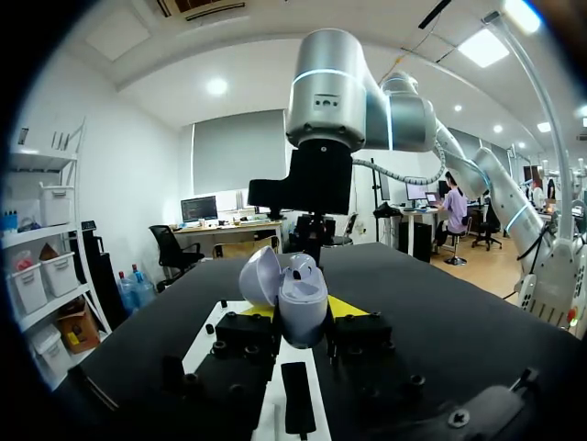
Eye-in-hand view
From the lens, the spot at pixel (209, 125) is about 263.3 cm away.
The estimated distance from the spot at pixel (209, 125) to the spot at pixel (387, 269) is 331.0 cm.
Depth-wise, of the spot at pixel (306, 107) and the spot at pixel (218, 289), the nearer is the spot at pixel (306, 107).
